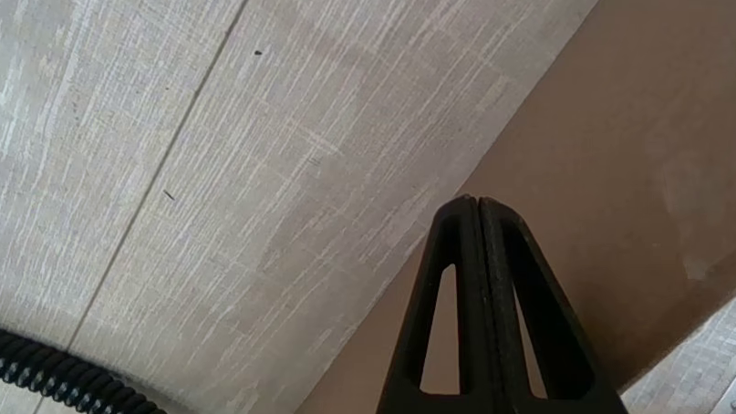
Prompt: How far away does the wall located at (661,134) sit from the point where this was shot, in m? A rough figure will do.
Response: Roughly 0.12 m.

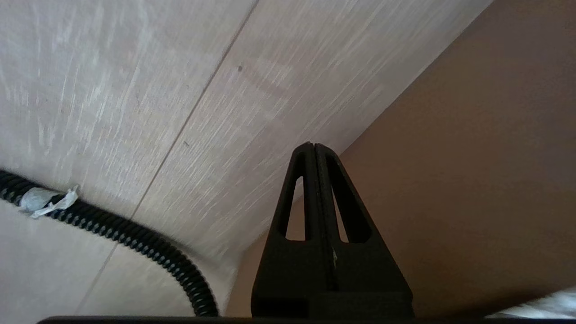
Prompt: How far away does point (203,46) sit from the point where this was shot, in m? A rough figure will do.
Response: Roughly 0.19 m.

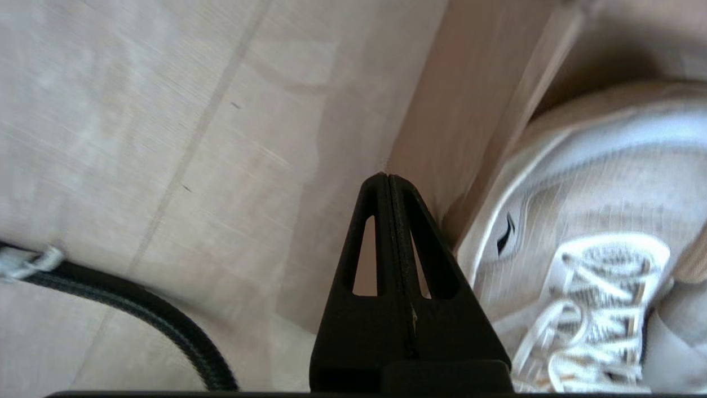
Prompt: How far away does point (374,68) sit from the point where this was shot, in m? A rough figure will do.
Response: Roughly 0.23 m.

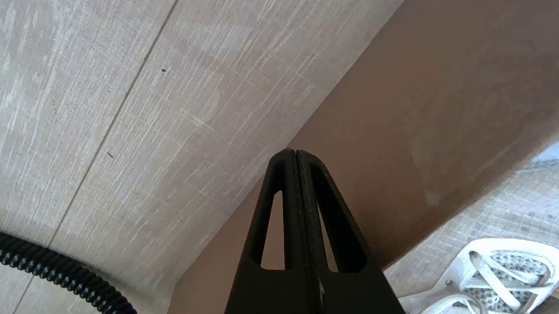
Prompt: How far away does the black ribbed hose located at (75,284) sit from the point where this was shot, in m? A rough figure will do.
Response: Roughly 0.30 m.

